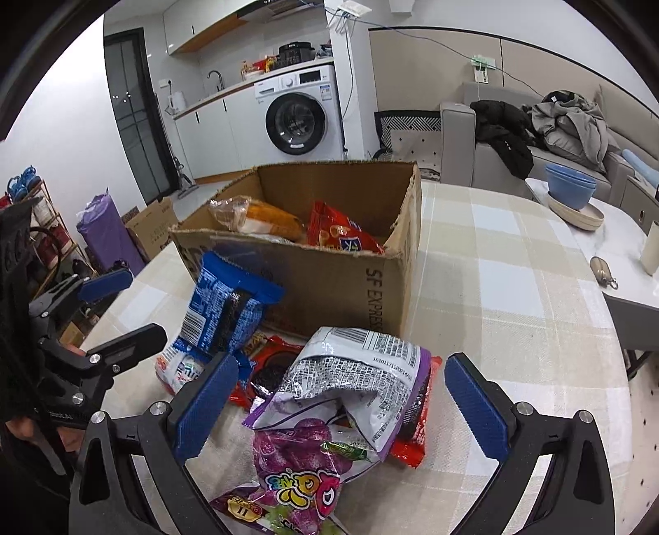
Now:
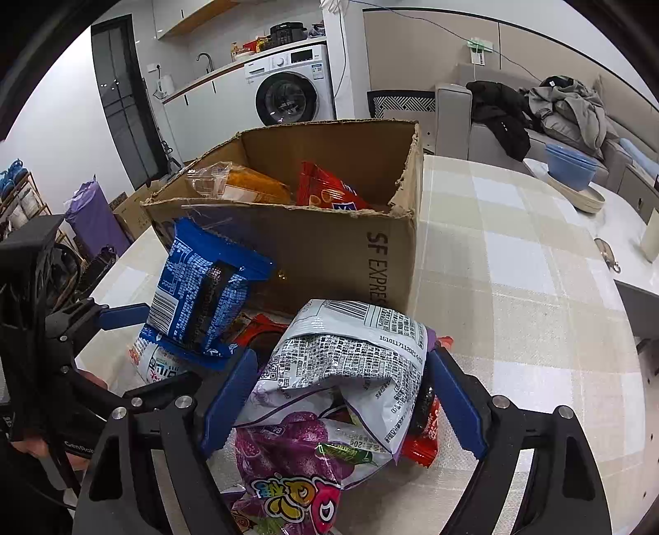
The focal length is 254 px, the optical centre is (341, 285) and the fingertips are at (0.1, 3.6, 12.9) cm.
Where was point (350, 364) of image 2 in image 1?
[346, 380]
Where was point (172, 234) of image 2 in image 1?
[198, 261]
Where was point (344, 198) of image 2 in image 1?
[350, 233]
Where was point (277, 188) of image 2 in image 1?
[290, 221]
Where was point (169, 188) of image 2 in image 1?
[193, 216]
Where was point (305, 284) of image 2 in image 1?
[313, 309]
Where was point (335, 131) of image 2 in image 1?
[342, 172]
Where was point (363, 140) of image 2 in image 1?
[366, 180]
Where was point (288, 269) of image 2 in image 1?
[299, 296]
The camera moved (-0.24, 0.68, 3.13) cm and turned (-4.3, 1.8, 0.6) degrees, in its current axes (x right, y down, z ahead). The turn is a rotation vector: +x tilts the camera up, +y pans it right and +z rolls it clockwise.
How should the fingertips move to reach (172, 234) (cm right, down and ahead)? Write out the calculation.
Match in image 1: (198, 261)
Lens distortion: too large to triangulate
Depth by eye ≈ 16.9 cm
Right of the camera ≈ -13.6 cm
Down from the camera ≈ -4.1 cm
Offset = (right, down, depth) − fingertips = (-13.6, -4.1, 16.9) − (0.1, 3.6, 12.9) = (-13.7, -7.7, 4.0) cm
Between the fingers? no
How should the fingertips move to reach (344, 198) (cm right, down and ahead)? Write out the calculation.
Match in image 1: (350, 233)
Lens distortion: too large to triangulate
Depth by eye ≈ 21.7 cm
Right of the camera ≈ 0.3 cm
Down from the camera ≈ -7.8 cm
Offset = (right, down, depth) − fingertips = (0.3, -7.8, 21.7) − (0.1, 3.6, 12.9) = (0.2, -11.4, 8.8) cm
Between the fingers? no
